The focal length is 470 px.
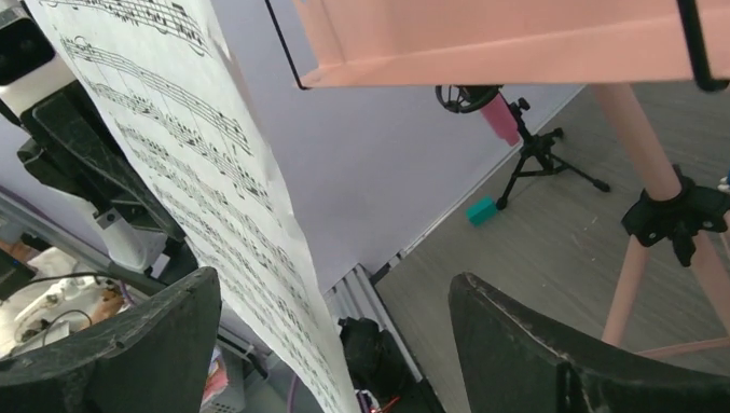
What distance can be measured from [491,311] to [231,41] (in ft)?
2.404

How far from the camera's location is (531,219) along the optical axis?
76.2 cm

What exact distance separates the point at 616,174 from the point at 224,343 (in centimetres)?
79.6

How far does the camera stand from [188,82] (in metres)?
0.150

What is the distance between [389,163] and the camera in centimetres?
91.8

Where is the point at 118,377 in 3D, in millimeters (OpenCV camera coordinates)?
(-43, 30, 78)

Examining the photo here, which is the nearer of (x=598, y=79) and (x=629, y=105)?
(x=598, y=79)

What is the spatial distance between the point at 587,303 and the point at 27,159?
64.8cm

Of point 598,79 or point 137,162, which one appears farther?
point 137,162

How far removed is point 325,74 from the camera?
33.9cm

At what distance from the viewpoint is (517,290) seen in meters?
0.693

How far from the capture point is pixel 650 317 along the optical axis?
547mm

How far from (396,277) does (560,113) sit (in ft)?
1.409

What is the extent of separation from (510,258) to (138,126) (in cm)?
63.7

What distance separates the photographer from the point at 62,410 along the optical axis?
0.062 metres

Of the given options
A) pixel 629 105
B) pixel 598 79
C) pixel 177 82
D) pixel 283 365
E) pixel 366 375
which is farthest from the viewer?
pixel 283 365

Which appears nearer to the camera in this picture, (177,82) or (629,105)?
(177,82)

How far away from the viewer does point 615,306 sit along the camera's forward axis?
1.222ft

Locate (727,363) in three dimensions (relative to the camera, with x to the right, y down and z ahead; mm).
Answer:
(360, 157, 472)

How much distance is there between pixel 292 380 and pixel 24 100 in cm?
74.9

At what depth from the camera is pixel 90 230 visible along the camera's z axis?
2.482ft

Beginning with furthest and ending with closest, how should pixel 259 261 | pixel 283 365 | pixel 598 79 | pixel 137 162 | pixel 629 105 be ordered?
pixel 283 365, pixel 629 105, pixel 137 162, pixel 259 261, pixel 598 79

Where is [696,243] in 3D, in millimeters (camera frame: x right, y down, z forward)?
(234, 26, 338)
